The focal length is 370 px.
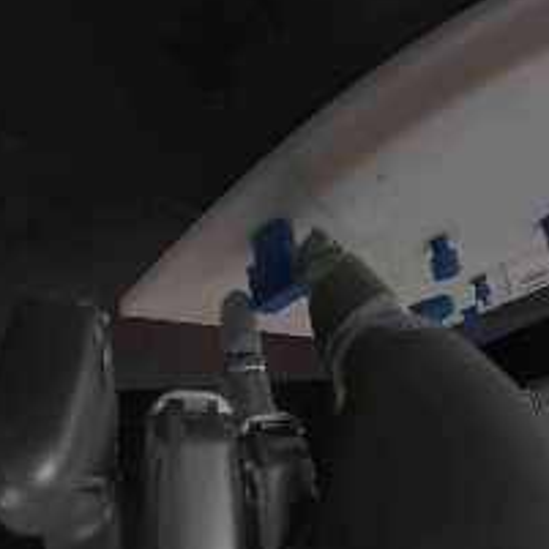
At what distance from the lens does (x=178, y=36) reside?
0.278 feet

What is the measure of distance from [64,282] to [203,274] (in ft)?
0.21

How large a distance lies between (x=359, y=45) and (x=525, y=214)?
11.5 centimetres

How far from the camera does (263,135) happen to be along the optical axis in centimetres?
11.8

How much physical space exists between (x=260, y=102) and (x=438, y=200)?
7.1 cm

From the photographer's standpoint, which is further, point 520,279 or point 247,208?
point 520,279

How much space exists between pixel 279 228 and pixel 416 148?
5.9 centimetres

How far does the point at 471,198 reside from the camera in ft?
0.43

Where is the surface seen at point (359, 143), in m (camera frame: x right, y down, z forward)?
(0.024, -0.031, 0.105)

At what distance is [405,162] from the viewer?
0.11m

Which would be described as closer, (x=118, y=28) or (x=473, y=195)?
(x=118, y=28)

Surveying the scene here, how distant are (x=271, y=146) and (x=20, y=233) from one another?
9.5cm

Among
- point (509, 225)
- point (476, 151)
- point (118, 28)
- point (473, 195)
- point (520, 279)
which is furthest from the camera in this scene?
point (520, 279)

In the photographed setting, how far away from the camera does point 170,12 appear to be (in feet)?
0.26

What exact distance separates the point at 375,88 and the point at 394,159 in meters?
0.02

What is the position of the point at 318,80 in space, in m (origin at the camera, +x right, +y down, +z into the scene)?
(0.012, -0.046, 0.104)

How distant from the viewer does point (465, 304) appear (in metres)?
0.35

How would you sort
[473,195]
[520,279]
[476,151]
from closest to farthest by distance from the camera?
[476,151] → [473,195] → [520,279]

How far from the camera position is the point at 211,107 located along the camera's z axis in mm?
105

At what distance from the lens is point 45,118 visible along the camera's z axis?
0.297 feet

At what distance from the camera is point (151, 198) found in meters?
0.13

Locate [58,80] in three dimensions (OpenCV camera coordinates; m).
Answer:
(-0.055, -0.041, 0.083)

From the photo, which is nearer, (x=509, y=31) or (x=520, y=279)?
(x=509, y=31)
